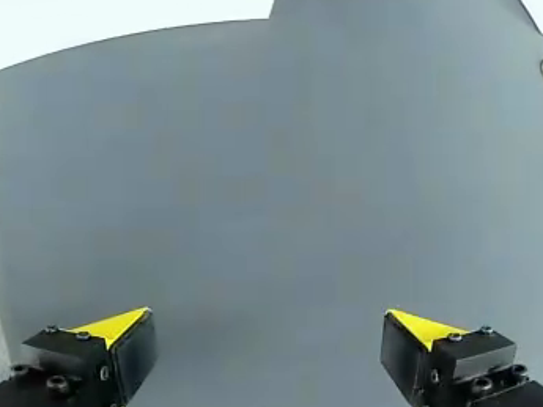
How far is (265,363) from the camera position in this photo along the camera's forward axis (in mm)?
238

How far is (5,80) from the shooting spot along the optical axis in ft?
0.82

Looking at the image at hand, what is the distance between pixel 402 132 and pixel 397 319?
249 millimetres

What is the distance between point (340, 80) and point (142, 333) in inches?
11.32

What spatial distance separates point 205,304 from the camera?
242mm

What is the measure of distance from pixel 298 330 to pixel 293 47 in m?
0.26

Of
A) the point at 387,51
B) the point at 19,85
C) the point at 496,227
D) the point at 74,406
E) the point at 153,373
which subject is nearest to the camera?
the point at 74,406

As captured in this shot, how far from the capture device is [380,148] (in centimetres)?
29.6

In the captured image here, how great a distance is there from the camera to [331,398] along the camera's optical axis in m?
0.24

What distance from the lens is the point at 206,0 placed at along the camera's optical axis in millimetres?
264

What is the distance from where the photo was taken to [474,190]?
1.005ft

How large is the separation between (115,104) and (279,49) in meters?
0.16

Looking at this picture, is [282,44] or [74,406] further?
[282,44]

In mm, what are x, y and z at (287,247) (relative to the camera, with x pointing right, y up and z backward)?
(12, -35, -262)

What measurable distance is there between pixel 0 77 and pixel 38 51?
58 mm

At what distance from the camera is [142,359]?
3.80 inches

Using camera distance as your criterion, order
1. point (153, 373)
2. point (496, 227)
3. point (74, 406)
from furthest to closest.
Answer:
point (496, 227), point (153, 373), point (74, 406)

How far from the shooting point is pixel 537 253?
1.006 feet

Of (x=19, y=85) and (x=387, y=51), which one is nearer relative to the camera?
(x=19, y=85)

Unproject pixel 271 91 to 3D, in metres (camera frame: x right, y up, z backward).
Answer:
(0.000, 0.101, -0.291)

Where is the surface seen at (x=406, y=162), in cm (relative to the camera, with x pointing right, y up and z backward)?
(12.9, 3.9, -29.8)

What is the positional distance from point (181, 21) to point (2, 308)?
31.6cm
